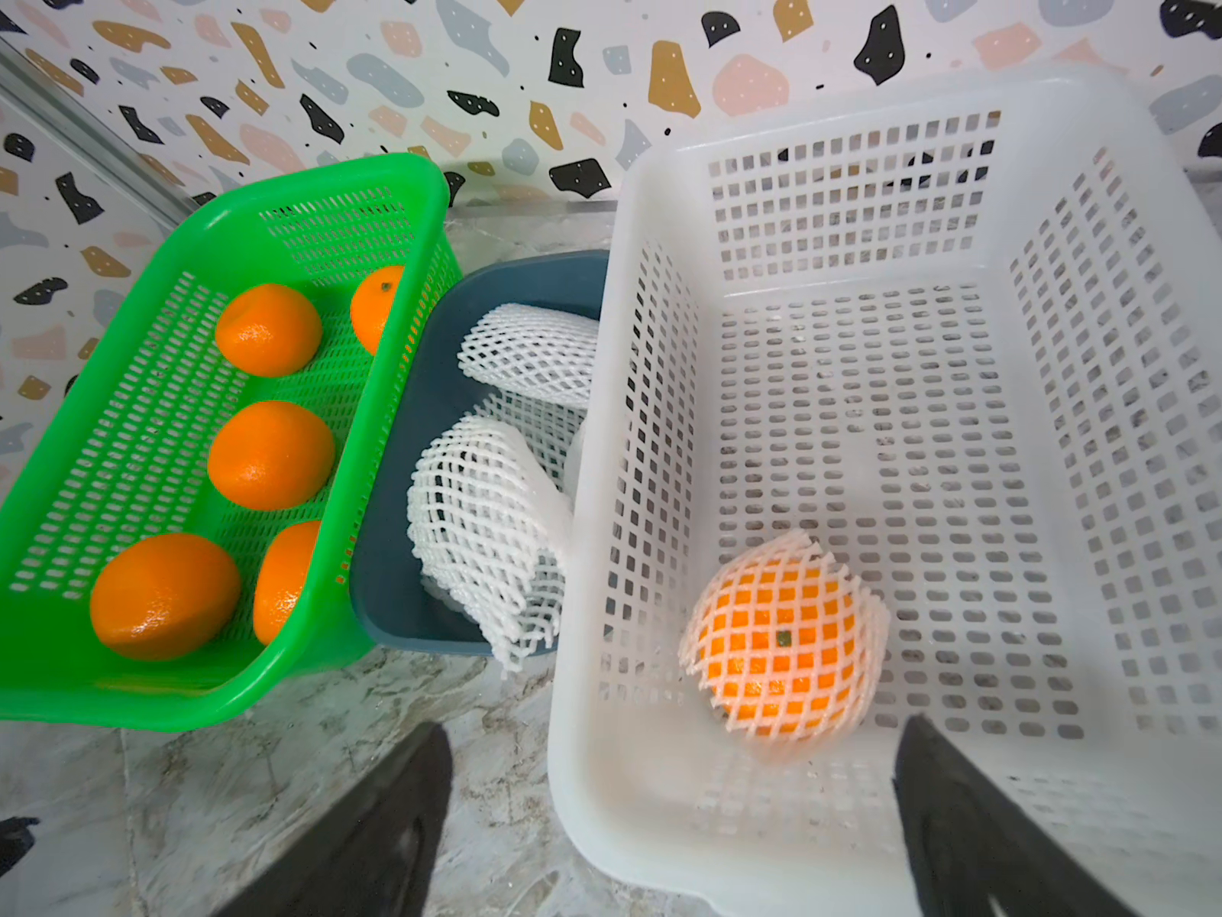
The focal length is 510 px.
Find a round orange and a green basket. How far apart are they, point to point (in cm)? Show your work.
Round orange: at (167, 590), depth ~ 32.5 cm
Green basket: at (111, 485), depth ~ 36.6 cm
Gap in the image plane ~ 10.0 cm
Depth gap = 36.6 - 32.5 = 4.1 cm
Straight-line distance = sqrt(gap in the image plane**2 + depth gap**2) = sqrt(10.0**2 + 4.1**2) = 10.8 cm
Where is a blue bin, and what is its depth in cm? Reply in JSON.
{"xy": [406, 619], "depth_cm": 29.7}
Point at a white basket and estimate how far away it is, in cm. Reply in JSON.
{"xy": [952, 361], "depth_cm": 32.1}
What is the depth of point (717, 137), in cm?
30.8
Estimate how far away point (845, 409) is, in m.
0.32
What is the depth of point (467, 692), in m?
0.31
